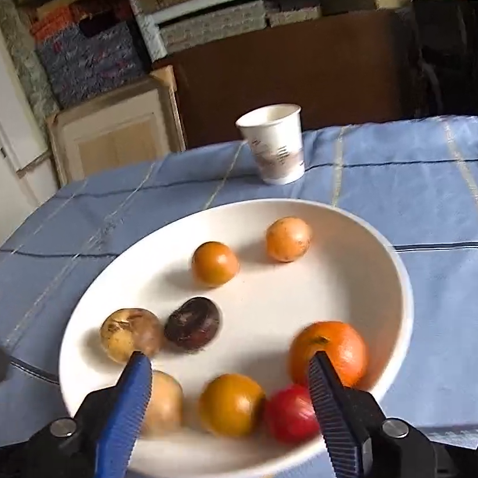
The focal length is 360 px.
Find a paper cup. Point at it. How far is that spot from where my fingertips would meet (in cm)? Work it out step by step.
Where the fingertips would meet: pixel (234, 367), depth ≈ 12.9 cm
Paper cup: pixel (275, 142), depth ≈ 38.9 cm
Forward = object depth − fingertip depth = 38.9 − 12.9 = 26.0 cm
Right of the fingertips ≈ 4.9 cm
Down from the fingertips ≈ -18.1 cm
Distance = √(forward² + right² + down²) = √(26.0² + 4.9² + (-18.1)²) = 32.1 cm
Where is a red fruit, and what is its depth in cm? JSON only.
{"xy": [289, 413], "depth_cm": 16.7}
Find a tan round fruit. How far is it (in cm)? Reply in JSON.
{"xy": [164, 400], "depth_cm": 20.0}
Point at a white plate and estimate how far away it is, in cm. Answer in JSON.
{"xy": [375, 244], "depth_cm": 24.9}
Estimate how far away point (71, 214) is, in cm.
55.1
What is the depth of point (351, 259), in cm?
26.8
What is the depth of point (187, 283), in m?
0.32
